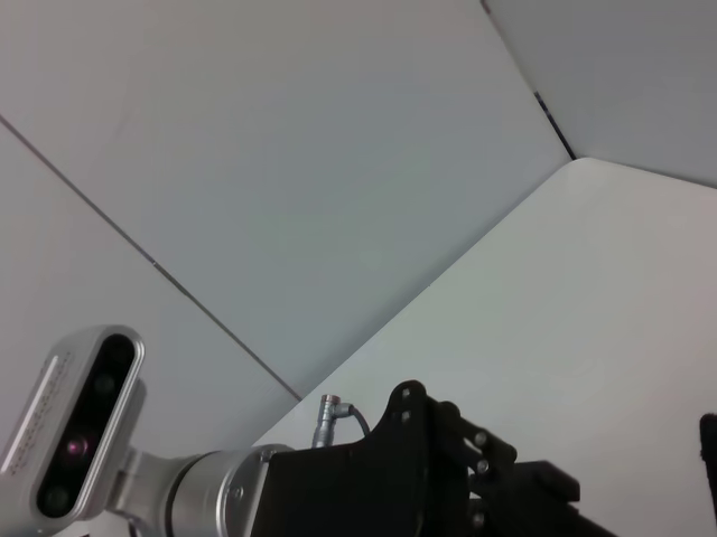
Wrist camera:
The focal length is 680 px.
Q1. how far away is the table at (605, 291) from the camera in this shot
In centimeters, please.
A1. Roughly 56.5 centimetres.

Q2. depth of point (642, 21)
In centimeters, please.
A2. Looks like 51.9 centimetres.

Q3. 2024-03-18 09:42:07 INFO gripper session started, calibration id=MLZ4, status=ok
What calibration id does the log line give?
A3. The calibration id in the log line is MLZ4.

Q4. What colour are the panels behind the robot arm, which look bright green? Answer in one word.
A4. White

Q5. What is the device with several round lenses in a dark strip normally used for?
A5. Capturing images

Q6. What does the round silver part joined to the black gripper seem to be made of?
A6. Bare metal

